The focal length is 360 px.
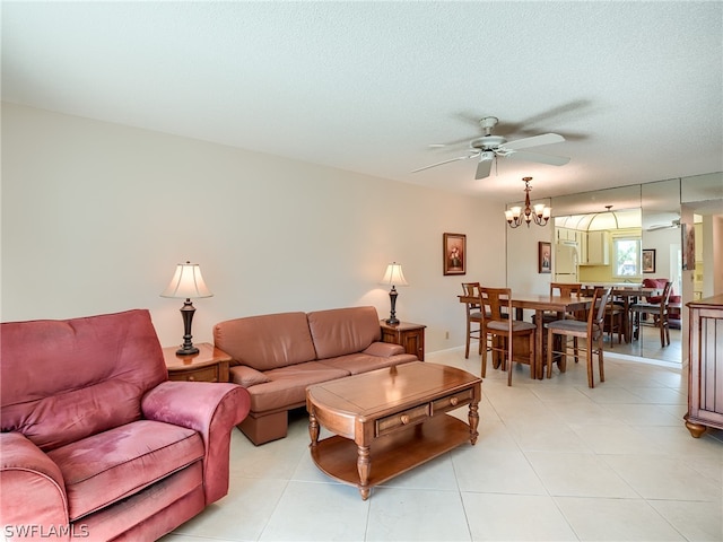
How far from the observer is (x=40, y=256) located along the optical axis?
8.32ft

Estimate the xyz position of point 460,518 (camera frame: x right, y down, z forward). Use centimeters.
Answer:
(50, 125, 181)

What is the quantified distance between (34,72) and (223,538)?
276 centimetres

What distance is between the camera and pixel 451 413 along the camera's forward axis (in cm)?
309

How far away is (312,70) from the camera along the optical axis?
206 cm

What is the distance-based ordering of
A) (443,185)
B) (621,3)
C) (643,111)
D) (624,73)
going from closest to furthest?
1. (621,3)
2. (624,73)
3. (643,111)
4. (443,185)

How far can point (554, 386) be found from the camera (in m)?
3.80

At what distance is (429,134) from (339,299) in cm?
204

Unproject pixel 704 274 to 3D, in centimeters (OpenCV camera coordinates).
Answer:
(491, 6, 514)

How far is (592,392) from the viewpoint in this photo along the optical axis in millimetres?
3615

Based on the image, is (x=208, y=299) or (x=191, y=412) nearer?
(x=191, y=412)

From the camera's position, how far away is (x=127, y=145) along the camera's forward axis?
2875 millimetres

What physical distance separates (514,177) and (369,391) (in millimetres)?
3441

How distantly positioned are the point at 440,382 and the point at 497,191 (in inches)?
147

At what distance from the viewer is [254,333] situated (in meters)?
3.17

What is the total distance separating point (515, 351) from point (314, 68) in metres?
3.83

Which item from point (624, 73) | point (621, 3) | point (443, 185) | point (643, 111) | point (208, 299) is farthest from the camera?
point (443, 185)

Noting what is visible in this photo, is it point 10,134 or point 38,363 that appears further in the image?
point 10,134

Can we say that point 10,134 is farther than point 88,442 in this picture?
Yes

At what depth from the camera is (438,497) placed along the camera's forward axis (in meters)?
1.98

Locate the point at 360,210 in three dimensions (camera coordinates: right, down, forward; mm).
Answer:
(-7, -732, 4348)

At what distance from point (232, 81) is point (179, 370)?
190cm

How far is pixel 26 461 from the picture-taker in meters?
1.24
